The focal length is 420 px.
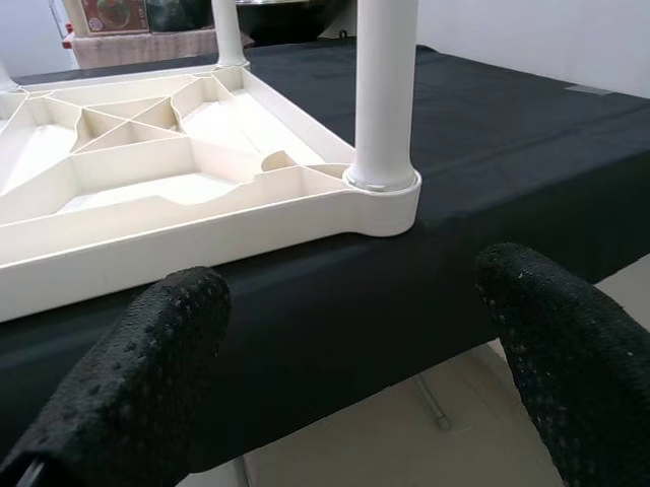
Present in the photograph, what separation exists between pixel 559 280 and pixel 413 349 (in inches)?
8.16

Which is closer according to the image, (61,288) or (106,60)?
(61,288)

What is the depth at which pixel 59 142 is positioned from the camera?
0.422 m

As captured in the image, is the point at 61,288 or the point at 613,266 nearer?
the point at 61,288

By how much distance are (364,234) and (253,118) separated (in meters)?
0.262

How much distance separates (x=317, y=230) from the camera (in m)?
0.248

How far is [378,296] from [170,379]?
192 mm

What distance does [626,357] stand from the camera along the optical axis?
0.060m

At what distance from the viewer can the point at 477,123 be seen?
46.5cm

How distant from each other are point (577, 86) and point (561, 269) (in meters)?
0.665

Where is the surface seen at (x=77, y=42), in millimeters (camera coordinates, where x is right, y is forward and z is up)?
(-723, 1188, 573)

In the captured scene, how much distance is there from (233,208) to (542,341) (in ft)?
0.694

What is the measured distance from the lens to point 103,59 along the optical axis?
122.7 cm

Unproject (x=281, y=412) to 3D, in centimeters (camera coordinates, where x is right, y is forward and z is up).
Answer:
(-2.8, 24.6, -10.2)

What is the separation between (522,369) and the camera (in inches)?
3.22

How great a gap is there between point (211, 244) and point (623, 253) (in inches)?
13.78

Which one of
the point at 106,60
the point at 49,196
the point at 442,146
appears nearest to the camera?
the point at 49,196

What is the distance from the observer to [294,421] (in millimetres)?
252

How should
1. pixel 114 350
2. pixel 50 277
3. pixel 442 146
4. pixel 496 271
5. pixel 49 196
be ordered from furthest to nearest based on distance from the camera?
1. pixel 442 146
2. pixel 49 196
3. pixel 50 277
4. pixel 496 271
5. pixel 114 350

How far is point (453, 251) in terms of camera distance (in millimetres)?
270

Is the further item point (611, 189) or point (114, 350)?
point (611, 189)

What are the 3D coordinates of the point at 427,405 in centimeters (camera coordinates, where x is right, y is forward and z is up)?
(22.1, 92.7, -37.0)

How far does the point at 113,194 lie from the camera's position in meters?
0.322
